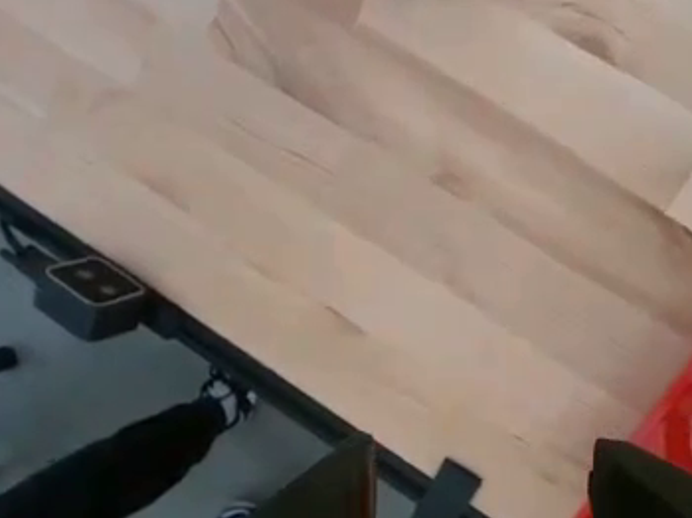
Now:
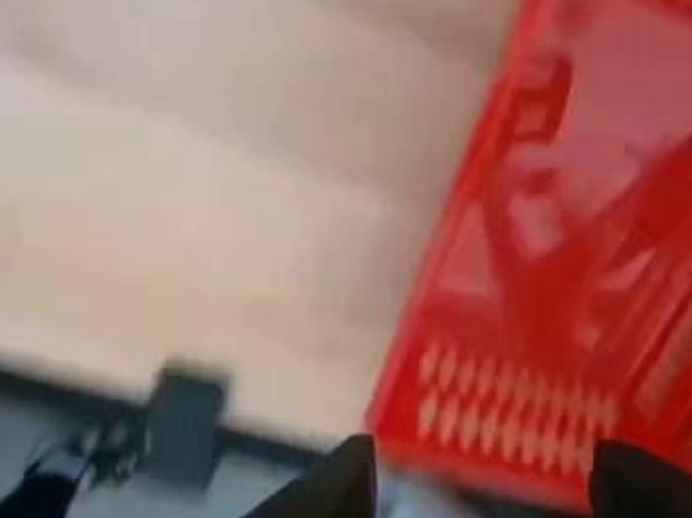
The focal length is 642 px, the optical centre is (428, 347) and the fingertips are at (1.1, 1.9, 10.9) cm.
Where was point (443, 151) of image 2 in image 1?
[654, 380]
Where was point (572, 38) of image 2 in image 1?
out of view
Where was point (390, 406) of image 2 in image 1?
out of view
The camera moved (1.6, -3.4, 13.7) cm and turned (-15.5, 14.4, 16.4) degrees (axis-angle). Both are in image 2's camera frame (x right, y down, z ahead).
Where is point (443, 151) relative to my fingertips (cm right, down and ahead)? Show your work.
In image 1: (654, 380)
Lens distortion: small, but the parallax is too slight for a reliable depth
Estimated depth ≈ 20.2 cm
Right of the camera = (x − centre x) × depth ÷ focal length = (443 − 428) × 20.2 ÷ 642 = 0.5 cm
Down from the camera = (y − centre y) × depth ÷ focal length = (151 − 347) × 20.2 ÷ 642 = -6.2 cm
From the fingertips = (right, down, depth) − fingertips = (0.5, -6.2, 20.2) − (1.1, 1.9, 10.9) = (-0.6, -8.1, 9.3) cm
If I closed now, would that point be between the fingertips? no
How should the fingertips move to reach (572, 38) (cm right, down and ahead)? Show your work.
In image 1: out of view, so can't triangulate
Estimated depth ≈ 18.6 cm
Right of the camera = (x − centre x) × depth ÷ focal length = (572 − 428) × 18.6 ÷ 642 = 4.2 cm
Down from the camera = (y − centre y) × depth ÷ focal length = (38 − 347) × 18.6 ÷ 642 = -9.0 cm
From the fingertips = (right, down, depth) − fingertips = (4.2, -9.0, 18.6) − (1.1, 1.9, 10.9) = (3.1, -10.9, 7.7) cm
If I closed now, would that point be between the fingertips? no
